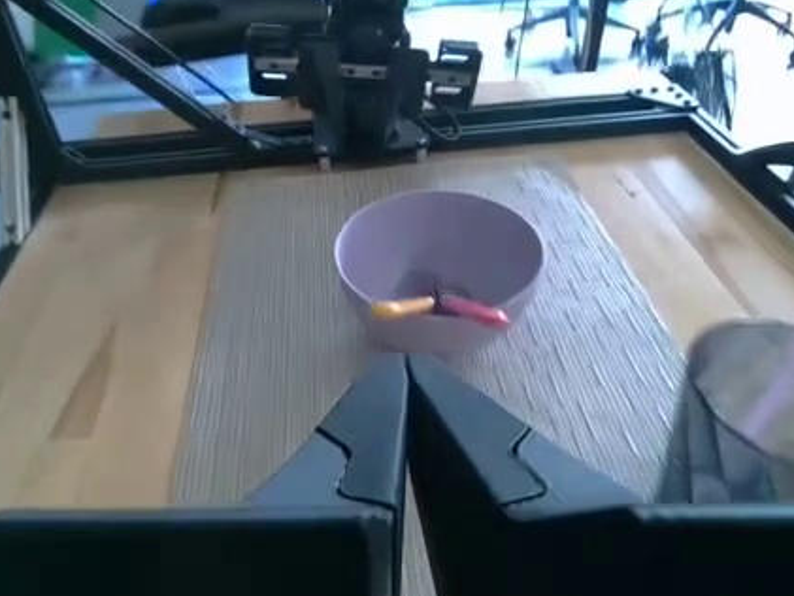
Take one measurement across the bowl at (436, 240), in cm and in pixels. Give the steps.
True size ~ 14.3 cm
Edges: (338, 272), (540, 272)
Size in the image = 540 - 338 = 202 px
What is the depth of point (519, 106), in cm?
70.9
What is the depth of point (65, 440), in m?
0.41
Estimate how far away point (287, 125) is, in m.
0.70
